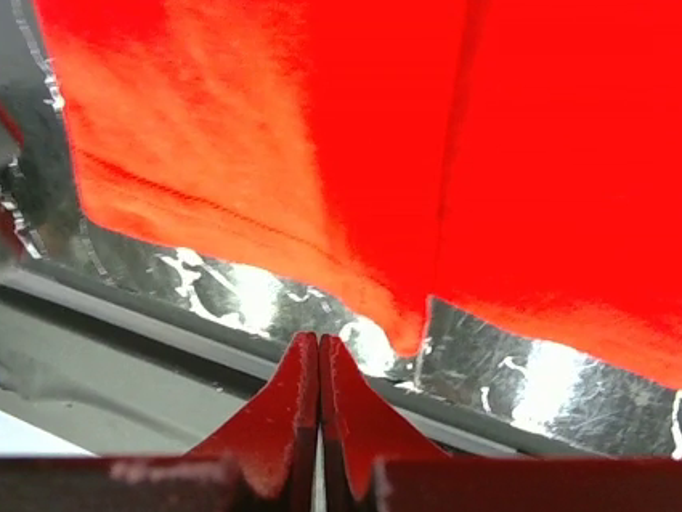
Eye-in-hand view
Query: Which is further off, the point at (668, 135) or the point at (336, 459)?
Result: point at (668, 135)
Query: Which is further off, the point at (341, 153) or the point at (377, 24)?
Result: point at (341, 153)
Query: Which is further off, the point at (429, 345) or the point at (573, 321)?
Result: point at (429, 345)
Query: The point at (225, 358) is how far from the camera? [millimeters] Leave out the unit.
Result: 245
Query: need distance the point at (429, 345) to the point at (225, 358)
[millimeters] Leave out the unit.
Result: 95
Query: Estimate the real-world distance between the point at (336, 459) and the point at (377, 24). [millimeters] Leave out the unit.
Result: 83
